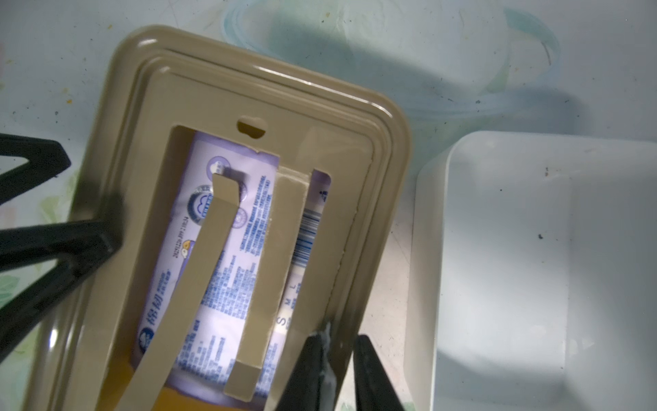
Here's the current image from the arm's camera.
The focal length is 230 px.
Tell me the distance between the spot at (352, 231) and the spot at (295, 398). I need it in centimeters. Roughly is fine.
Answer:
~6 cm
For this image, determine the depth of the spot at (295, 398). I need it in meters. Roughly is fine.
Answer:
~0.06 m
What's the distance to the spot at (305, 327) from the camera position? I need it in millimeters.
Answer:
~102 mm
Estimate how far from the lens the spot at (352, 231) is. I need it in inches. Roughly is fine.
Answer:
~4 in
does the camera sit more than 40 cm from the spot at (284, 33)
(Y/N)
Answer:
N
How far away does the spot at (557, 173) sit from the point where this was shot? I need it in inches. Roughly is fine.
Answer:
~7 in
